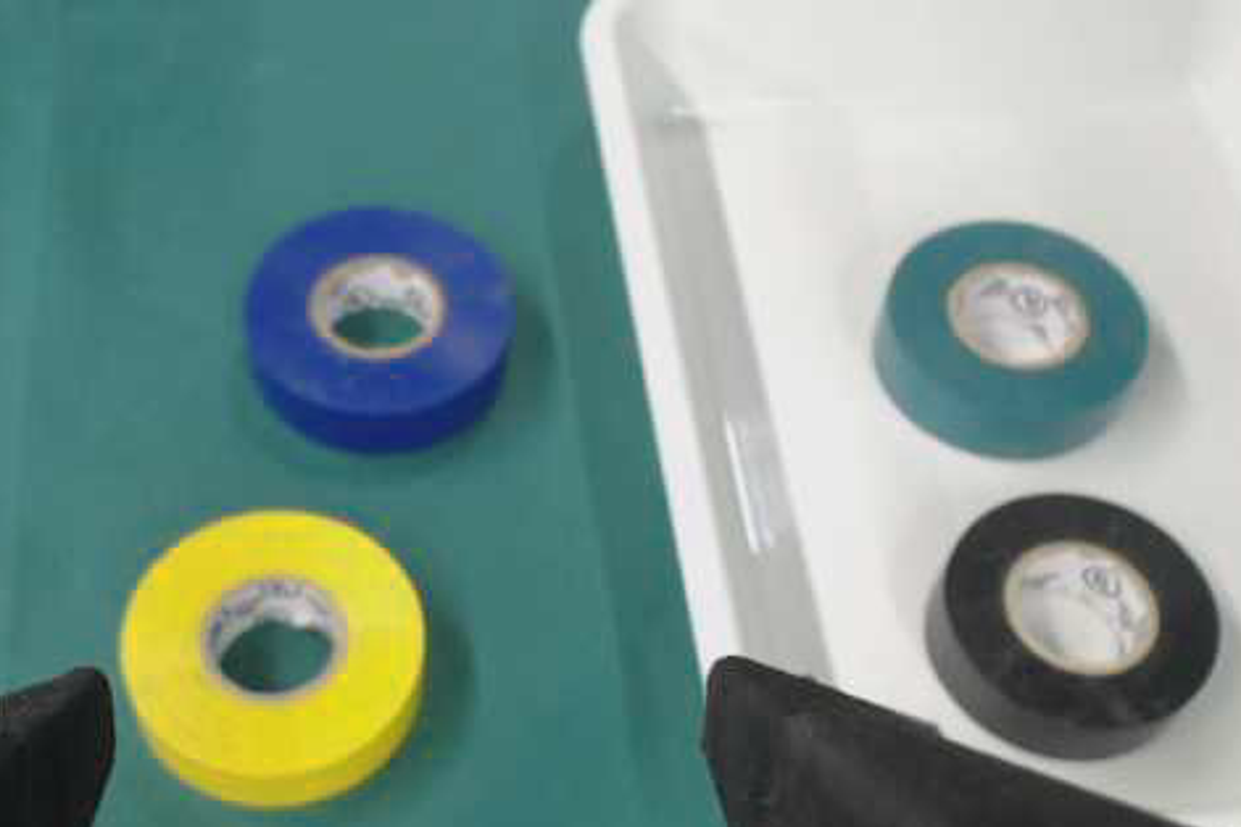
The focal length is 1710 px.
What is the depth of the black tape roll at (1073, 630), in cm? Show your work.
Physical size ≈ 6.3 cm
Opposite edges: (946, 568), (1198, 687)
Size in pixels = √((1198 - 946)² + (687 - 568)²) = 279 px
Distance = focal length × physical size / size in pixels = 1710 × 6.3 / 279 = 38.6 cm
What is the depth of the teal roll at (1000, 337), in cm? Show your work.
Physical size ≈ 6.7 cm
Opposite edges: (885, 299), (1133, 381)
Size in pixels = √((1133 - 885)² + (381 - 299)²) = 261 px
Distance = focal length × physical size / size in pixels = 1710 × 6.7 / 261 = 43.9 cm
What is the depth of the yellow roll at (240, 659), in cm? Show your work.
Physical size ≈ 7.2 cm
Opposite edges: (122, 659), (422, 659)
Size in pixels = 422 - 122 = 300 px
Distance = focal length × physical size / size in pixels = 1710 × 7.2 / 300 = 41.0 cm
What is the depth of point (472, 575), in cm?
43.9
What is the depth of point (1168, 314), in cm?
48.2
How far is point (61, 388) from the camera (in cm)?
46.7
